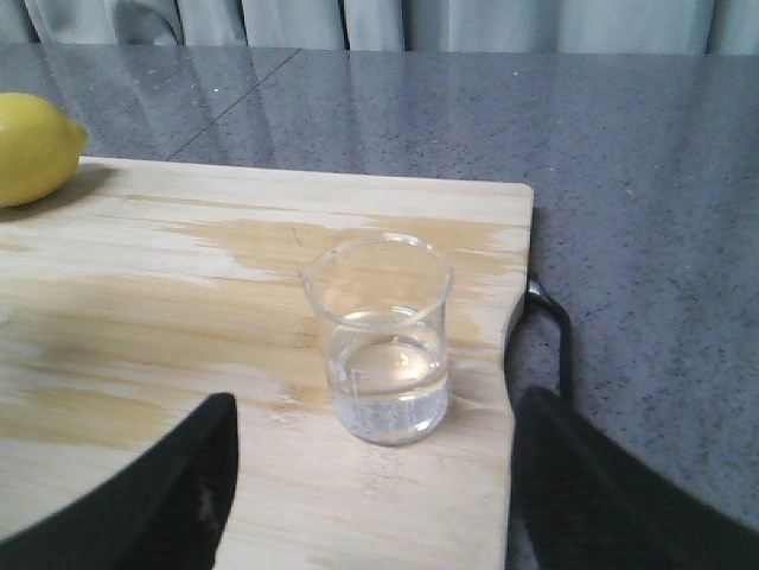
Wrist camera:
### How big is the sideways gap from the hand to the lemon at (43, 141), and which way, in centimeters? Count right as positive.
-20

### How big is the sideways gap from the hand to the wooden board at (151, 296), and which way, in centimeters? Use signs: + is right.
-11

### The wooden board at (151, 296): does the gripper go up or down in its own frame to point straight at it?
down

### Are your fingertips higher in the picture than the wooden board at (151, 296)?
No

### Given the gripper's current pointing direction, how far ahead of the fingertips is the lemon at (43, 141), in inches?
10

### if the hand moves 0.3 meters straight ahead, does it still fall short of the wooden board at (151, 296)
No

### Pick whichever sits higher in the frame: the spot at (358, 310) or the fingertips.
The spot at (358, 310)

